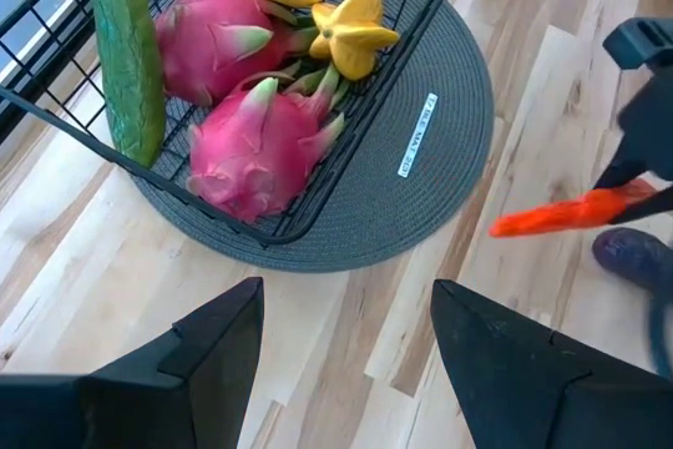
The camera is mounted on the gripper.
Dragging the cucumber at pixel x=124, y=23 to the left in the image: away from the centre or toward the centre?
away from the centre
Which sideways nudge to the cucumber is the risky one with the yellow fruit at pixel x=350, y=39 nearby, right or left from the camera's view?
right
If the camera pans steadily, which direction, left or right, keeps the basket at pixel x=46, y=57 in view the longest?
left
